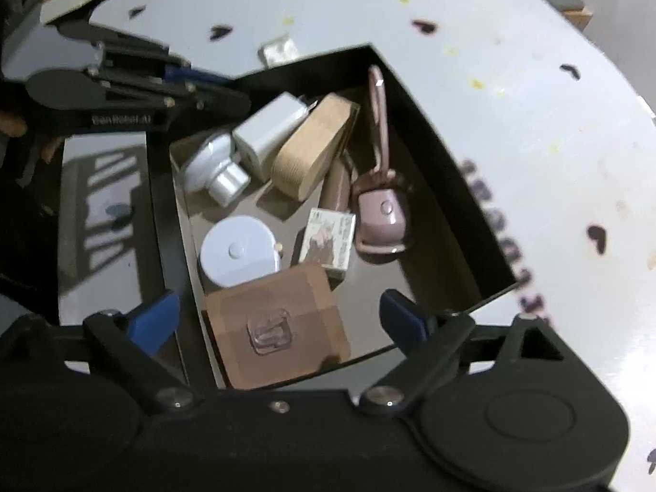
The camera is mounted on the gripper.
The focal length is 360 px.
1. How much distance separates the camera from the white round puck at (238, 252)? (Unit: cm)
The camera is 23.4 cm from the white round puck at (238, 252).
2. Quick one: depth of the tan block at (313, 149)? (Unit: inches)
9.5 in or so.
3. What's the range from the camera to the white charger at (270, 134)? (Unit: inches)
Roughly 9.6 in from the viewpoint.
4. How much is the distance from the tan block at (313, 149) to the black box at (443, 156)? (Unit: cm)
Just about 8.7 cm.
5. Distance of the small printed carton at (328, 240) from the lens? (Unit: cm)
Estimated at 22.9 cm.
